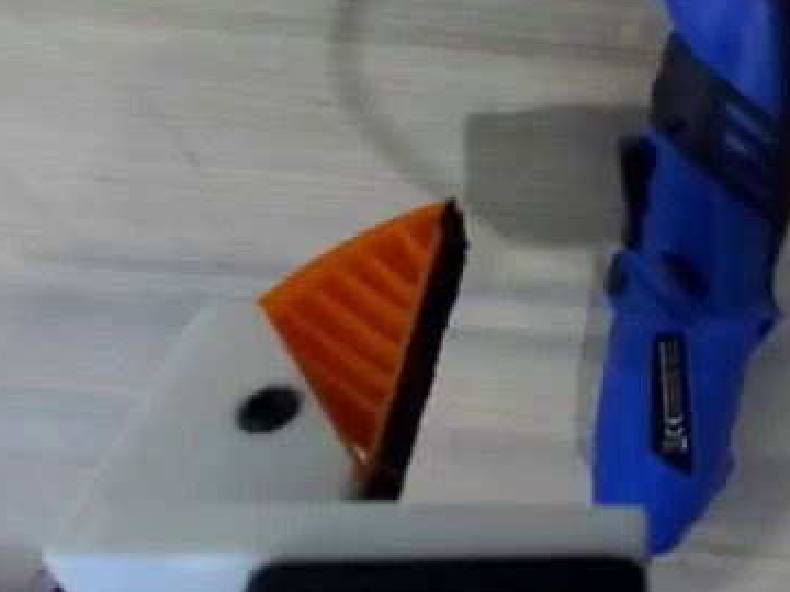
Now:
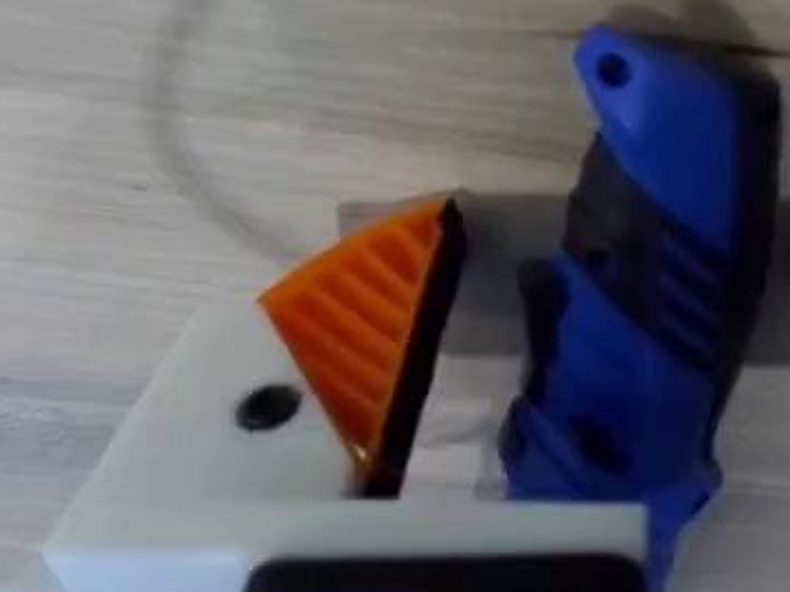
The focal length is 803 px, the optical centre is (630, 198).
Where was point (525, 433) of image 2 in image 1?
[627, 271]
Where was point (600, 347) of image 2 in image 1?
[682, 195]
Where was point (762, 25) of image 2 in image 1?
out of view
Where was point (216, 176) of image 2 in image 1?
[382, 92]
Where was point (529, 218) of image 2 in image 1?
[620, 112]
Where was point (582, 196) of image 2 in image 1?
[663, 80]
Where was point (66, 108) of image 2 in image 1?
[274, 45]
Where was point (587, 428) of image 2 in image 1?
[675, 260]
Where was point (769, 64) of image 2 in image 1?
out of view
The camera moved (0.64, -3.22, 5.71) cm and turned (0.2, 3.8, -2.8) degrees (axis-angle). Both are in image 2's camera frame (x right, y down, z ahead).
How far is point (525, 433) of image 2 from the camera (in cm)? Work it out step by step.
Match in image 1: (627, 271)
Lens distortion: small
Corrected for the turn = (627, 271) rotated by (-0.2, -3.8, 2.8) degrees = (570, 272)
Disparity in y = 272 - 433 = -161 px
Pixels from centre = 272 - 198 = 74 px
Depth = (focal length · move down - pixels from centre · move ahead) / disparity = (803 · (-3.22) - 74 · 5.71) / (-161) = (-2585.66 - 422.54) / (-161) = -3008.2 / (-161) = 18.7 cm
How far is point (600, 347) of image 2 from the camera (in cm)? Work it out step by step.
Match in image 1: (682, 195)
Lens distortion: small
Corrected for the turn = (682, 195) rotated by (-0.2, -3.8, 2.8) degrees = (629, 199)
Disparity in y = 199 - 347 = -148 px
Pixels from centre = 199 - 198 = 1 px
Depth = (focal length · move down - pixels from centre · move ahead) / disparity = (803 · (-3.22) - 1 · 5.71) / (-148) = (-2585.66 - 5.71) / (-148) = -2591.37 / (-148) = 17.5 cm
